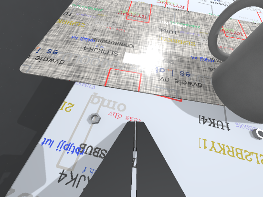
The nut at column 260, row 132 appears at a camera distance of 129 millimetres.
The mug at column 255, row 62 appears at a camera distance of 100 millimetres.
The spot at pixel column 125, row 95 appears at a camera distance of 144 millimetres.
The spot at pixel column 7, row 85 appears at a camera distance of 368 millimetres.
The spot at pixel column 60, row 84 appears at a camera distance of 588 millimetres.
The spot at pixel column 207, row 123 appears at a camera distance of 133 millimetres.
